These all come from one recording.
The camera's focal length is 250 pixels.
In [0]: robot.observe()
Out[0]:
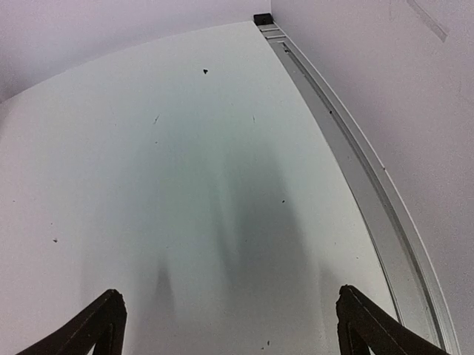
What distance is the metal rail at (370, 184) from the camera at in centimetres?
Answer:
17.8 cm
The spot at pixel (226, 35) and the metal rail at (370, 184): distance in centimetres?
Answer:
27.1 cm
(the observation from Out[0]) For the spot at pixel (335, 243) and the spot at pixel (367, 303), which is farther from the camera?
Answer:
The spot at pixel (335, 243)
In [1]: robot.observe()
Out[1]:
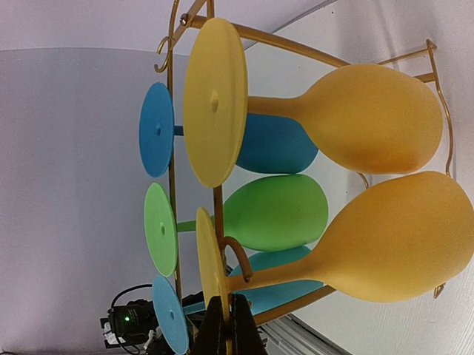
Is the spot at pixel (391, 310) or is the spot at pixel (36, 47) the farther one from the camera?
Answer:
The spot at pixel (36, 47)
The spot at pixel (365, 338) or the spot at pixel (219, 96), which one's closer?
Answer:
The spot at pixel (219, 96)
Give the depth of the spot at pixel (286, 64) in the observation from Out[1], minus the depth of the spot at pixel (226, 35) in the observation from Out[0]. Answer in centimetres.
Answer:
23.2 cm
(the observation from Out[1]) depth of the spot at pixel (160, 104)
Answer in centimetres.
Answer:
18.0 cm
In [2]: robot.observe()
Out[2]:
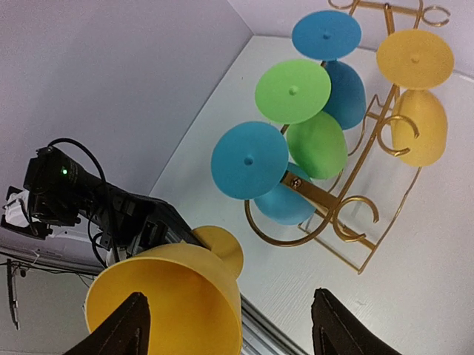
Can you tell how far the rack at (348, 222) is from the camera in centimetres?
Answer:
47.1 cm
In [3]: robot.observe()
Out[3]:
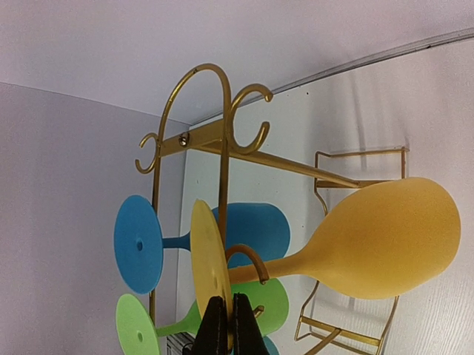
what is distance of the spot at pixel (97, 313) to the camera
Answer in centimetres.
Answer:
63.4 cm
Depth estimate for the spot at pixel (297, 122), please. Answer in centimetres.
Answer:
50.6 cm
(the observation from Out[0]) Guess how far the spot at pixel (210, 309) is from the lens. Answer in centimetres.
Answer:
13.2 cm
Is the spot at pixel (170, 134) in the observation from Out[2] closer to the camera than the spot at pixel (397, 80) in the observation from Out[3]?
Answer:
No
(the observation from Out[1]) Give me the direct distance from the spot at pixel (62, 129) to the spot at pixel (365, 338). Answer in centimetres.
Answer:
90.6 cm
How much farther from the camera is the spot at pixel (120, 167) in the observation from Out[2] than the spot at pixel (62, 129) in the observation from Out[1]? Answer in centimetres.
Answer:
12.8 cm
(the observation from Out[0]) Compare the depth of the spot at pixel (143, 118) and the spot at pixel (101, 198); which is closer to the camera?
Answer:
The spot at pixel (101, 198)
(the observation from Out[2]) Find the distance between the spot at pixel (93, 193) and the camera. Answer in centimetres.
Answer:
27.2 cm
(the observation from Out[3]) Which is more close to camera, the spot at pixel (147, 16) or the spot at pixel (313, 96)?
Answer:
The spot at pixel (147, 16)
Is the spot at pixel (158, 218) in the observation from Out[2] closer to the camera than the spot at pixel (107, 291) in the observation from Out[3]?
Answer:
Yes
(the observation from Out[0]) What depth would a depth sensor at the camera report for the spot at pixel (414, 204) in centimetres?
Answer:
15.5 cm
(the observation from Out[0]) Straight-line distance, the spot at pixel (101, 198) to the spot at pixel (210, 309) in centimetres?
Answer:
11.9 cm
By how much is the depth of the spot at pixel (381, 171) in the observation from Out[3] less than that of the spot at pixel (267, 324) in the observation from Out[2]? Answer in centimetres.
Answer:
13.1 cm
